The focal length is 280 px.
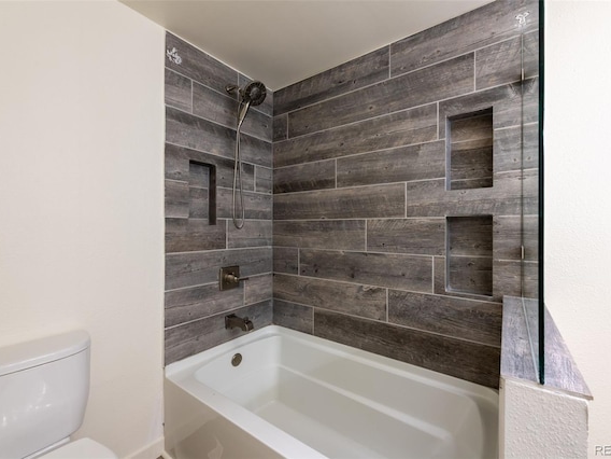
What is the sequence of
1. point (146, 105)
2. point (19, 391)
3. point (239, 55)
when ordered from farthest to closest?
1. point (239, 55)
2. point (146, 105)
3. point (19, 391)

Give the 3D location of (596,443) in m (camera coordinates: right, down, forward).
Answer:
(1.21, 0.89, 1.12)

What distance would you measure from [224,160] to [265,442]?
4.91 feet

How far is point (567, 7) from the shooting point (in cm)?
116

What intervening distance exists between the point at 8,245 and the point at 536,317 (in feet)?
5.58

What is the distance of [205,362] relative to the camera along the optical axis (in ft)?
5.46

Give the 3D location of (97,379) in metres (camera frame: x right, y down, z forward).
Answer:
(-0.93, 0.67, 1.32)

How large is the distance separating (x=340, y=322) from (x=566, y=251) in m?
1.21

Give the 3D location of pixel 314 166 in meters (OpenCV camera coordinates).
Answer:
(0.07, -0.43, 1.92)

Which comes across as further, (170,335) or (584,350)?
(170,335)

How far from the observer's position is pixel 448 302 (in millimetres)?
1411

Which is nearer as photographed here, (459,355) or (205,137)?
(459,355)

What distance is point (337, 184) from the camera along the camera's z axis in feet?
5.93

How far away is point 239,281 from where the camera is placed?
188 cm

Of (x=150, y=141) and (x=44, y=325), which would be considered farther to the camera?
(x=150, y=141)

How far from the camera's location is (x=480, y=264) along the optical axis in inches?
53.7

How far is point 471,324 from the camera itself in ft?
4.41

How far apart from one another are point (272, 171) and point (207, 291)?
0.98 meters

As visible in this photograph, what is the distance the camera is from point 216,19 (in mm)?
1461

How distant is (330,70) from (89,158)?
56.6 inches

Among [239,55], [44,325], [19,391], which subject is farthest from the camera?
[239,55]

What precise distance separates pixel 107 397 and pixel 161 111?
141 centimetres

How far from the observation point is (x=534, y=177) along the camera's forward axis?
1.11 m
